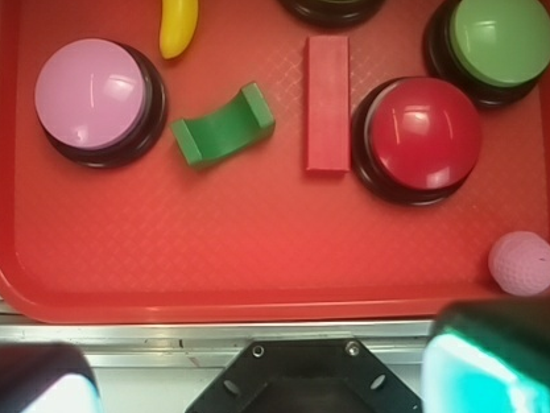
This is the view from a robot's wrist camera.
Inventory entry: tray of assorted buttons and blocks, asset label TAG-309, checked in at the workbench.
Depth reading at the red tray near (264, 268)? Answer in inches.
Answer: 11.5 inches.
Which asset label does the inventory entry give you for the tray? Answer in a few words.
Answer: TAG-309
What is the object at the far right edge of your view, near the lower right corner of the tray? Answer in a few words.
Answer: A dimpled pink ball
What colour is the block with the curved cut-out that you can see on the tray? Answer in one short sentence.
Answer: The block with the curved cut-out is green.
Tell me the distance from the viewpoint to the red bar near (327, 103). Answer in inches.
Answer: 11.4 inches.
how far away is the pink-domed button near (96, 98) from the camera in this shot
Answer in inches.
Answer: 10.6 inches.
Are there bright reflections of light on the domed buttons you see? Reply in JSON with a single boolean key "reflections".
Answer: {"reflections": true}
